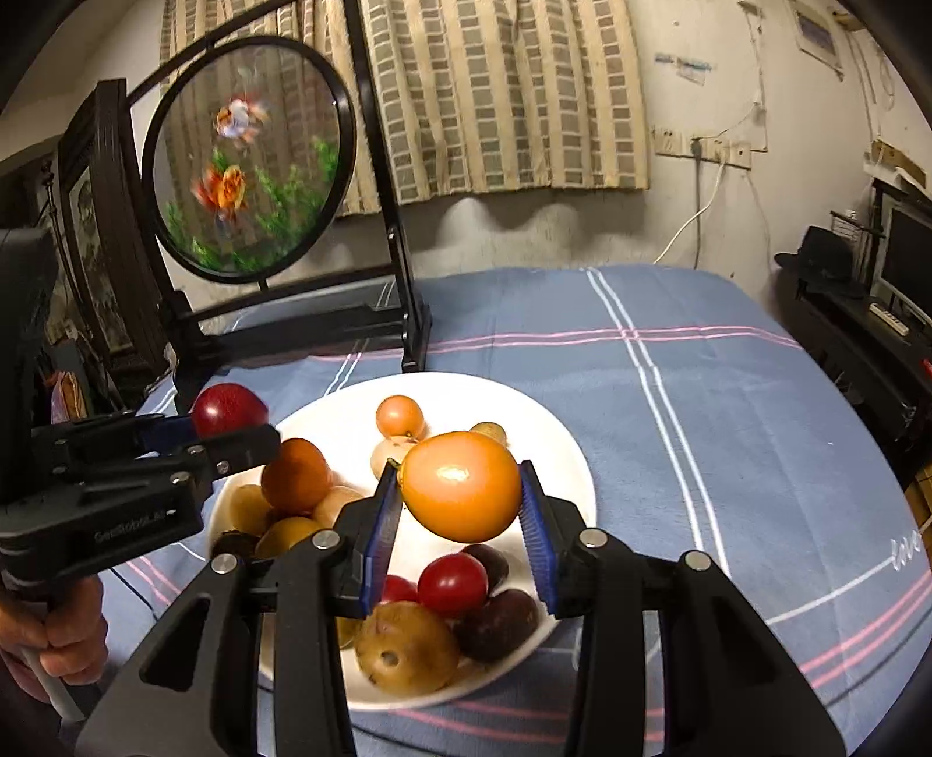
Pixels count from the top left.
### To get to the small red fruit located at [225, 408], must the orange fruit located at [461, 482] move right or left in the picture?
Left.

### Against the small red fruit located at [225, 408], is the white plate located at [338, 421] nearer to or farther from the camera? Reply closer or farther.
Farther.

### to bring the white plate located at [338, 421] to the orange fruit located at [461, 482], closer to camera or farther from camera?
Closer.

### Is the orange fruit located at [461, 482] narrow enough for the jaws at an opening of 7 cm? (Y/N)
Y.

